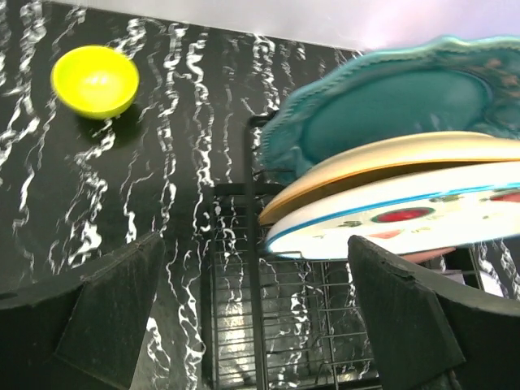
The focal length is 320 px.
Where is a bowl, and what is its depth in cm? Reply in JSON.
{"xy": [94, 80], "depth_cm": 48.6}
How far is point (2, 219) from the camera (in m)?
0.418
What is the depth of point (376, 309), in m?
0.115
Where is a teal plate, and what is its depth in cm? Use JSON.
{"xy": [450, 83], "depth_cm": 19.5}
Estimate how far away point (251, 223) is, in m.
0.248
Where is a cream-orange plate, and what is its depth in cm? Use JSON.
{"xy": [416, 153], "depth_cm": 14.3}
